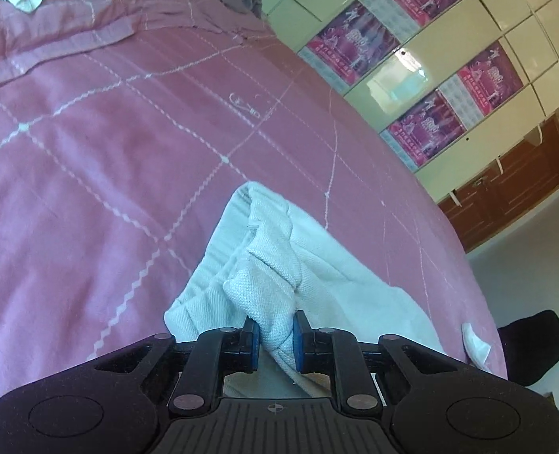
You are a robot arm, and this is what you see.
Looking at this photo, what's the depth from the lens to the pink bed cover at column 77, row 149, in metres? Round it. ~0.19 m
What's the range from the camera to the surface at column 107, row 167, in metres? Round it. ~0.20 m
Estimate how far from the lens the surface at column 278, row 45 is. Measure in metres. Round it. ~1.06 m
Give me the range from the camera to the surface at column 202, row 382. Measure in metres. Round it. ~0.07 m
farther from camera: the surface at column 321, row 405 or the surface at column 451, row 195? the surface at column 451, row 195
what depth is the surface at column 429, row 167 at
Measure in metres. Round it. ~1.99 m
